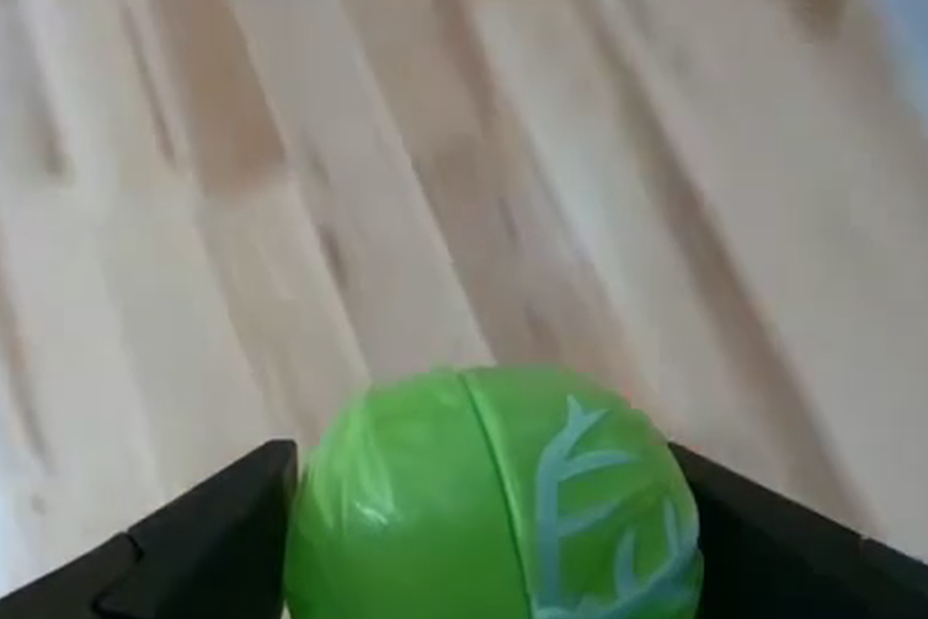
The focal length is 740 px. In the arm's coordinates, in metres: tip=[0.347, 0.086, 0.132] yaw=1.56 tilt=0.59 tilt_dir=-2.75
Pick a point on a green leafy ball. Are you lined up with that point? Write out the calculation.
Green leafy ball: pixel (494, 560)
Where the gripper would land: (485, 481)
Gap right in the picture ≈ 0.006 m
Gap up in the picture ≈ -0.009 m
Picture right, in the arm's axes = (cos(yaw), sin(yaw)) = (cos(1.56), sin(1.56)) = (0.011, 1.000)
Picture up, in the arm's axes = (-sin(yaw), cos(yaw)) = (-1.000, 0.011)
Move = gap right × picture right + gap up × picture up = 0.006 × (0.011, 1.000) + (-0.009) × (-1.000, 0.011) = (0.009, 0.006) m
Goal = tip + move = (0.347, 0.086) + (0.009, 0.006) = (0.356, 0.092) m
Length of the move = √(0.009² + 0.006²) = 0.011 m
Lined up (within 0.02 m)? 0.011 < 0.02, so yes
